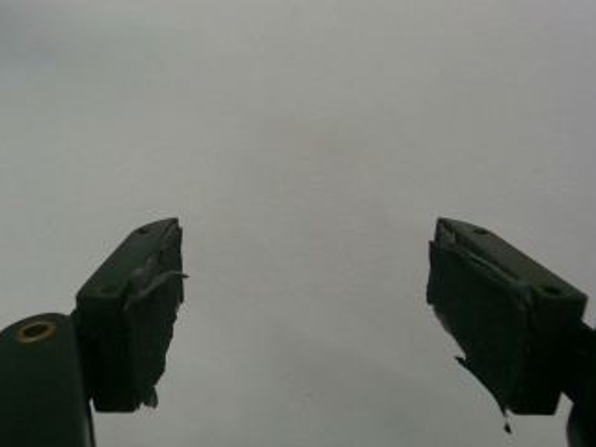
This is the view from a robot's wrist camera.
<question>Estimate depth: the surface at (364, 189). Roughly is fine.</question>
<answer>0.20 m</answer>
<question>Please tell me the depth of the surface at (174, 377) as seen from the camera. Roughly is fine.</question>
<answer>0.17 m</answer>
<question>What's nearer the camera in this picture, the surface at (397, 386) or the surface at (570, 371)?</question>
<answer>the surface at (570, 371)</answer>
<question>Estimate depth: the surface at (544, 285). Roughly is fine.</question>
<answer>0.07 m</answer>
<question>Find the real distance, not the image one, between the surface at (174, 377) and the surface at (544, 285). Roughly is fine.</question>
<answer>0.14 m</answer>
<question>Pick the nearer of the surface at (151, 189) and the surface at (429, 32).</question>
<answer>the surface at (151, 189)</answer>
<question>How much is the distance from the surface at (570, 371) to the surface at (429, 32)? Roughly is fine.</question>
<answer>0.23 m</answer>
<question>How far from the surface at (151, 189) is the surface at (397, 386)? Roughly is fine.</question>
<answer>0.15 m</answer>
